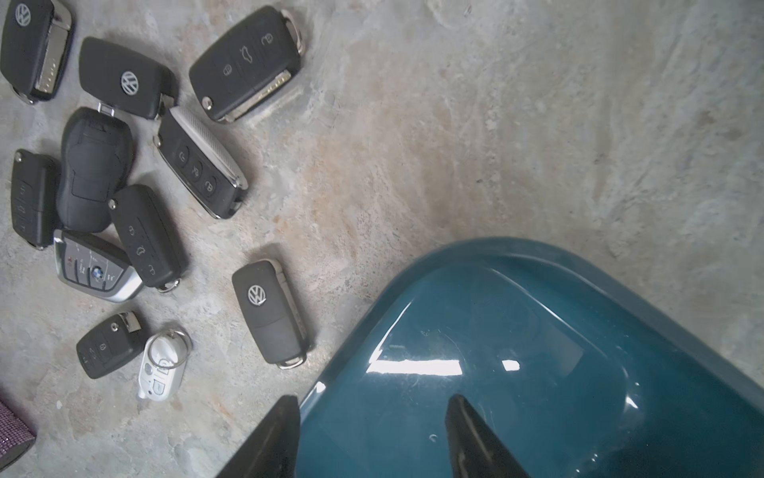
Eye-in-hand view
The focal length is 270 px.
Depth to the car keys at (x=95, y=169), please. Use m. approximately 0.178 m
